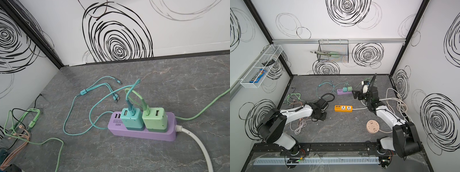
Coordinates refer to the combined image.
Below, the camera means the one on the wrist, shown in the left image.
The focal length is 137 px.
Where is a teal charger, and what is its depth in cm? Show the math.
Location: (131, 118)
Endpoints: (121, 120), (141, 117)
Span in the image = √((141 - 121)² + (120 - 117)²) = 20 px
True span ≈ 4.1 cm
Depth = focal length · true span / span in the image = 137 · 4.1 / 20 = 28.1 cm
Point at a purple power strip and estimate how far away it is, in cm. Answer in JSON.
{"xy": [140, 132], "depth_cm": 29.6}
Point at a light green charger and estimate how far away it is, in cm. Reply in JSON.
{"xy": [154, 119], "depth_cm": 24.9}
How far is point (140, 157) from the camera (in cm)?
29.5
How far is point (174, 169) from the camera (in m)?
0.256
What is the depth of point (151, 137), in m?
0.303
